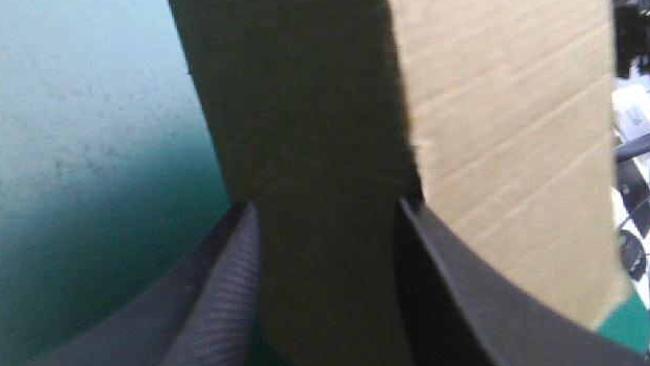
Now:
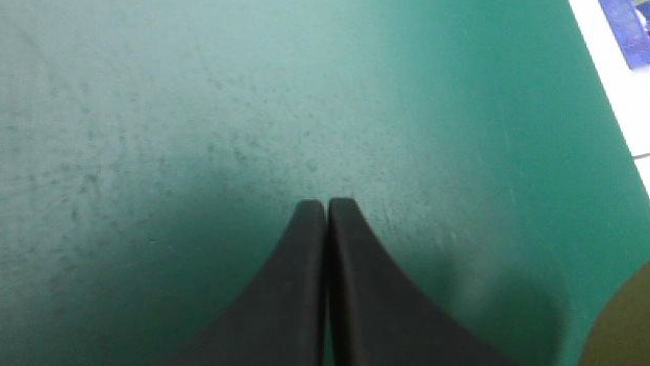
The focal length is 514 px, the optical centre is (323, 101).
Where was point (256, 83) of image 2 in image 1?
[111, 89]
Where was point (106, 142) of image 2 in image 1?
out of view
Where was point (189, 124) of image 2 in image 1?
[33, 139]
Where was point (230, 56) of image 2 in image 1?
[78, 65]
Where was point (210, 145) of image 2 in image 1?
[61, 157]
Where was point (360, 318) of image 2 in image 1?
on the gripper
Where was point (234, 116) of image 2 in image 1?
[88, 124]
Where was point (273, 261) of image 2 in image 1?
on the gripper
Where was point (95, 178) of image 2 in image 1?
out of view
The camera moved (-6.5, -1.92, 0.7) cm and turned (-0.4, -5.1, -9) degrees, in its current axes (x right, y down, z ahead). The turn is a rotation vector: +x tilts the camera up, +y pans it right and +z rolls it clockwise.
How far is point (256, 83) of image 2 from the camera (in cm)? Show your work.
Match in image 1: (111, 89)
Lens distortion: small
Without the rotation = (111, 89) rotated by (0.4, 5.1, 9) degrees = (167, 57)
Parallax in x = 167 − 256 = -89 px
Pixels from centre = 167 − 323 = -156 px
Depth = (focal length × move right − pixels from centre × move ahead) / parallax = (514 × (-6.5) − (-156) × 0.7) / (-89) = (-3341 − (-109.2)) / (-89) = -3231.8 / (-89) = 36.3 cm
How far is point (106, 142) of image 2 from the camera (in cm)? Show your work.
Match in image 1: out of view, so can't triangulate
Depth by eye ≈ 29.1 cm
